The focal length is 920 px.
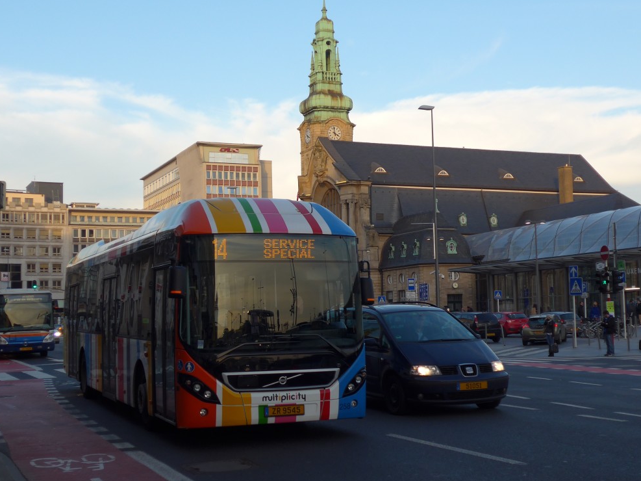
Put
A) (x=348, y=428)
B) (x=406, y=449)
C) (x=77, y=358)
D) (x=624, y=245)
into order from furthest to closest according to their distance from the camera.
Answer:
(x=624, y=245)
(x=77, y=358)
(x=348, y=428)
(x=406, y=449)

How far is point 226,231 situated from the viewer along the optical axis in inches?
447

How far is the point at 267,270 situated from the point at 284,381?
1367mm

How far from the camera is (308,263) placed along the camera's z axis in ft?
37.8

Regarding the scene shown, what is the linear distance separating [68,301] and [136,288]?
723 cm

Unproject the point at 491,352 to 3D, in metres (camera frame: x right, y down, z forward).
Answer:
(2.69, 1.76, 14.41)

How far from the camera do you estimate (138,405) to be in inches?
526

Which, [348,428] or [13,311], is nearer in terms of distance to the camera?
[348,428]

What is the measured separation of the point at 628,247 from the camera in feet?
210

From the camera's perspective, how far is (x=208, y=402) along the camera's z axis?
425 inches

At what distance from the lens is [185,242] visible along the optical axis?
37.0 ft

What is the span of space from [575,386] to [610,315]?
1439 centimetres

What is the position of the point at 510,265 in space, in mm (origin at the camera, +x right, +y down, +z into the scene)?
(15251, 2008, 73610)

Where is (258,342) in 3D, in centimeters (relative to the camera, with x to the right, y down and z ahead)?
(-74, 122, 1097)

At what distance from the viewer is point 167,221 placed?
1243 centimetres

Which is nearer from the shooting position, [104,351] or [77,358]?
[104,351]

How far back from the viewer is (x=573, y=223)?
7413 cm

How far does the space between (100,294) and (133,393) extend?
337 cm

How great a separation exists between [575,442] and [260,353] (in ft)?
12.8

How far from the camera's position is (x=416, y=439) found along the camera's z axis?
1144 cm

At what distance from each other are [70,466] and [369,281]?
430cm

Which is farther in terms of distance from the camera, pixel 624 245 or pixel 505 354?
pixel 624 245

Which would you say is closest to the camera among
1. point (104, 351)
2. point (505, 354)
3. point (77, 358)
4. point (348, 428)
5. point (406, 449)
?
point (406, 449)
